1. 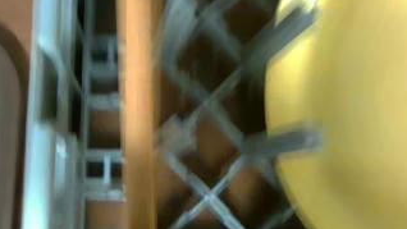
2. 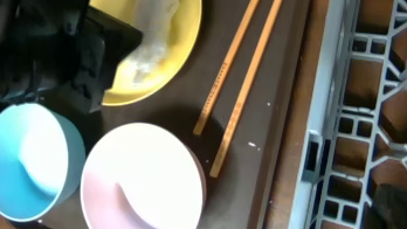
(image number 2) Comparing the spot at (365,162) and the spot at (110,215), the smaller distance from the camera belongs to the spot at (365,162).
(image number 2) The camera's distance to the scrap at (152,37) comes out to 37.6 cm.
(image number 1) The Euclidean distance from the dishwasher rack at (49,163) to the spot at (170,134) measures 10.5 cm.
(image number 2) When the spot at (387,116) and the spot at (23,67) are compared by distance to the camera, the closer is the spot at (23,67).
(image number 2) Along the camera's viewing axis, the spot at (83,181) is 35.8 cm out.
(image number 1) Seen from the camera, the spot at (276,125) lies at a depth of 23.3 cm.
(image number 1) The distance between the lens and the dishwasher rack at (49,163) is 14.7 cm.
